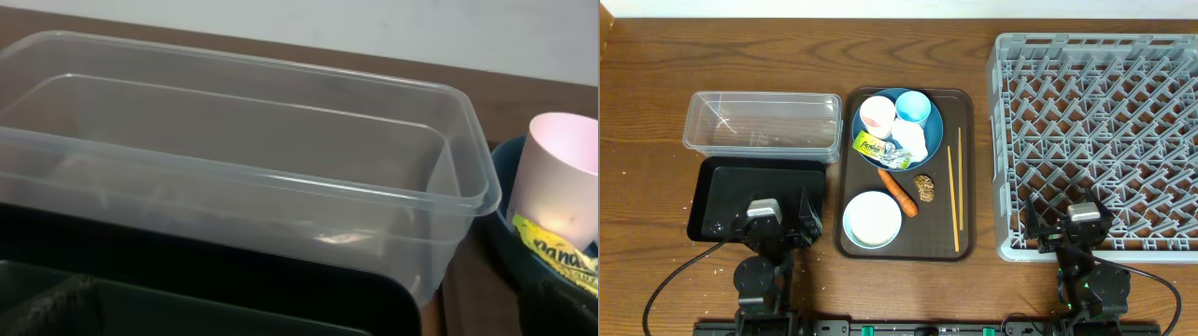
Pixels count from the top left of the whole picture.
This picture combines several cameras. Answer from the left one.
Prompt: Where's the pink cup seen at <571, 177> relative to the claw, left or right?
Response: Right.

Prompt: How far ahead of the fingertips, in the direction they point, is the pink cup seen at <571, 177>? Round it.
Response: 16 centimeters.

